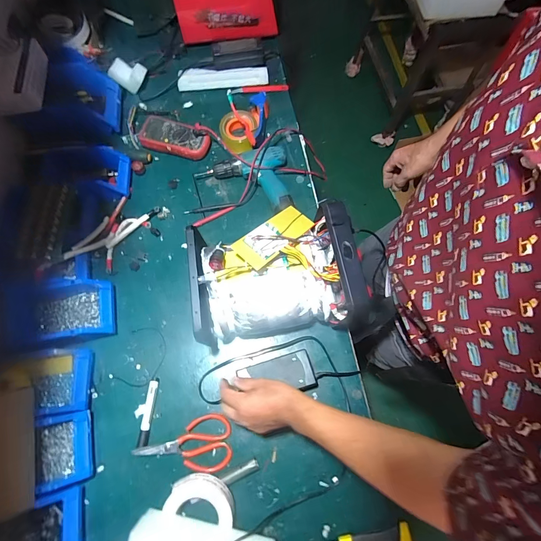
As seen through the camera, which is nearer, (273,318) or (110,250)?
(273,318)

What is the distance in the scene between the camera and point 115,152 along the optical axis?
782mm

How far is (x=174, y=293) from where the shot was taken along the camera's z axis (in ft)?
2.32

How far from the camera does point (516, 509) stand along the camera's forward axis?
0.23 m

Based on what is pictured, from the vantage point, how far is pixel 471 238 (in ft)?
0.86

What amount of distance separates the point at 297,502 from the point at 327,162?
5.108 ft

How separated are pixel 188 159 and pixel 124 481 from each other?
73.7 centimetres

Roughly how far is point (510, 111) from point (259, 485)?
2.169 feet

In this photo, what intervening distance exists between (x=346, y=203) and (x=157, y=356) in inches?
49.93

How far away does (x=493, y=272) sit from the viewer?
9.31 inches

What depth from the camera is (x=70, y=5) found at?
93.5 centimetres

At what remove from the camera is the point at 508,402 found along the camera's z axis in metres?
0.23

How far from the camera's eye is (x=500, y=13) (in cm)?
127.8

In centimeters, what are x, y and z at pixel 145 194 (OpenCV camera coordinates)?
(-31.9, -19.4, 79.1)

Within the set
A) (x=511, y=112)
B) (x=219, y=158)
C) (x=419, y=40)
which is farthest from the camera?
(x=419, y=40)

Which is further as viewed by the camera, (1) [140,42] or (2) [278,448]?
(1) [140,42]

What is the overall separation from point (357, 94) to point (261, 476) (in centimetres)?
227.1

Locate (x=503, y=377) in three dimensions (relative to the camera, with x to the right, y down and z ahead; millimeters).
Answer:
(180, 83, 239)

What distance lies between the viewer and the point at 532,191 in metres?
0.21

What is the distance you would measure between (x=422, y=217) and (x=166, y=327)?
55.5 cm

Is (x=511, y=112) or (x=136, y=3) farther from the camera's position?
(x=136, y=3)

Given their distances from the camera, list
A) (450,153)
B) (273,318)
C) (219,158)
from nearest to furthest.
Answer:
1. (450,153)
2. (273,318)
3. (219,158)

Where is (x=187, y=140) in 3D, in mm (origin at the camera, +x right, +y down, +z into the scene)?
(-215, -338, 807)
